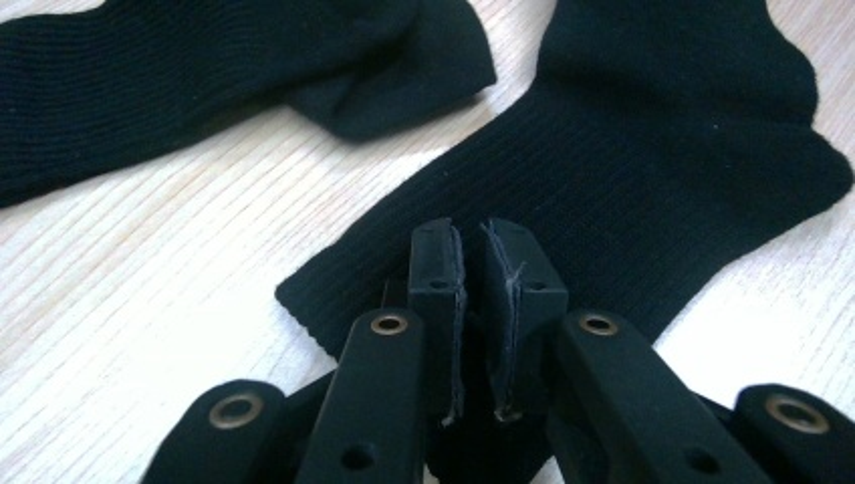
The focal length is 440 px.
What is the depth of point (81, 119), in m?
0.139
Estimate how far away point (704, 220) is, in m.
0.103
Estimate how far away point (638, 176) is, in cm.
10.9
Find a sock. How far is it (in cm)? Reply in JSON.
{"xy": [658, 160], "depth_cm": 11.2}
